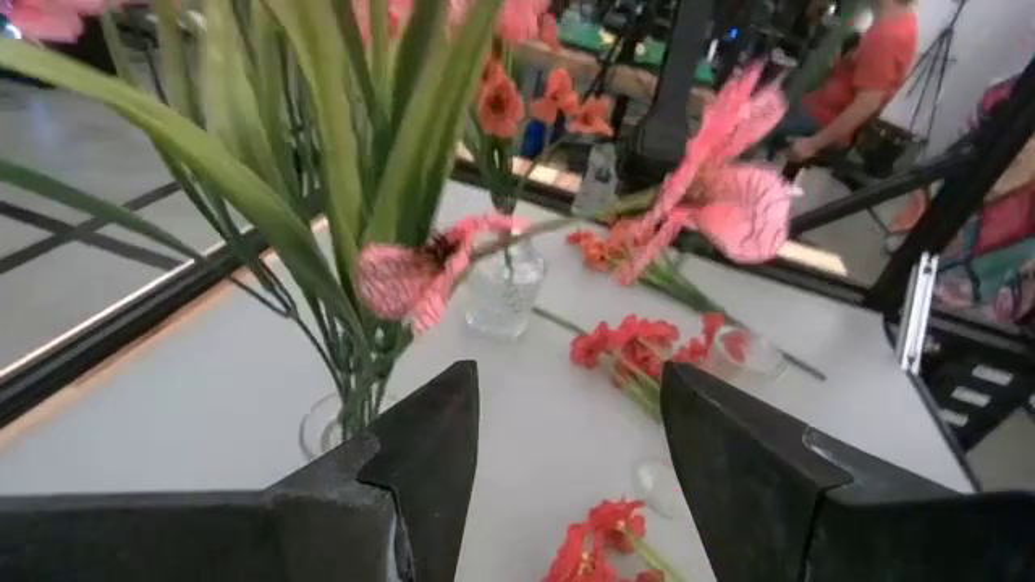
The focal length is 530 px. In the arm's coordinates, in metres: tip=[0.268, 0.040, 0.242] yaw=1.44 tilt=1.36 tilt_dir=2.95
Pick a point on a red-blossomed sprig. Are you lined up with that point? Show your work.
Red-blossomed sprig: at (612, 531)
Where the gripper would land if it went straight down: below the image
Gap right in the image: about 0.111 m
Gap up in the image: about 0.139 m
Image right, in the arm's axes = (cos(yaw), sin(yaw)) = (cos(1.44), sin(1.44)) = (0.130, 0.991)
Image up, in the arm's axes = (-sin(yaw), cos(yaw)) = (-0.991, 0.130)
Move = gap right * image right + gap up * image up = 0.111 * (0.130, 0.991) + 0.139 * (-0.991, 0.130) = (-0.123, 0.128) m
Target = tip + move = (0.268, 0.040) + (-0.123, 0.128) = (0.145, 0.168) m
Distance to move = sqrt((-0.123)^2 + 0.128^2) = 0.178 m
Lined up (within 0.02 m)? 0.178 >= 0.02, so no
